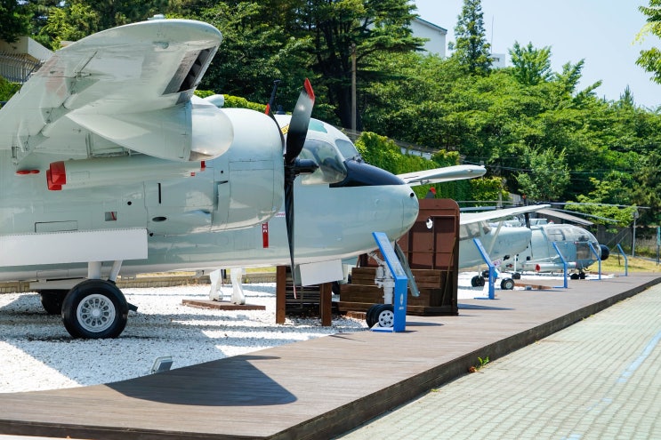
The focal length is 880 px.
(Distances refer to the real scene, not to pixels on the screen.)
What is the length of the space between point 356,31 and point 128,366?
50.2m

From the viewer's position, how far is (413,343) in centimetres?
1255

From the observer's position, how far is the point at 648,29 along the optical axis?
1204 inches

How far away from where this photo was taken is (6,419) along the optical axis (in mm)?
6727

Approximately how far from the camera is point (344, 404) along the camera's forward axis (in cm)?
766

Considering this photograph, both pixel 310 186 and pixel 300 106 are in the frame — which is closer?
pixel 300 106

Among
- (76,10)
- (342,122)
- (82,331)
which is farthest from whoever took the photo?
(342,122)

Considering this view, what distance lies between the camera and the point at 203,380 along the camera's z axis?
8883 millimetres

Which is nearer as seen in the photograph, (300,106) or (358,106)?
(300,106)

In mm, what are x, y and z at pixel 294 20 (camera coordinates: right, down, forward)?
(-2278, -12814, 56562)

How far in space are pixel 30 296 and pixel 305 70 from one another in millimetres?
33616

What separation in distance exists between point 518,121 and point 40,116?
66.5 m

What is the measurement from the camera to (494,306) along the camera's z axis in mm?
21609

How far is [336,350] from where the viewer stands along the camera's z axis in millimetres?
11539

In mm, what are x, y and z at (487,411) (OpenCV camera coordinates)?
(1557, 1891, 8734)

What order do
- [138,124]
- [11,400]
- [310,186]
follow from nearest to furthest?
[11,400] < [138,124] < [310,186]

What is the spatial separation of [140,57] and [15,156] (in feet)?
13.5

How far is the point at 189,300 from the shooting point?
63.6 feet

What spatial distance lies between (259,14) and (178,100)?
43702 mm

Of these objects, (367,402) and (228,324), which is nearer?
(367,402)

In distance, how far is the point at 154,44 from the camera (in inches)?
316

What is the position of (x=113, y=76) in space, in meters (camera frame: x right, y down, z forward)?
(-2.16, -1.42, 8.79)

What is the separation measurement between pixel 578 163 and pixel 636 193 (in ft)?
19.2
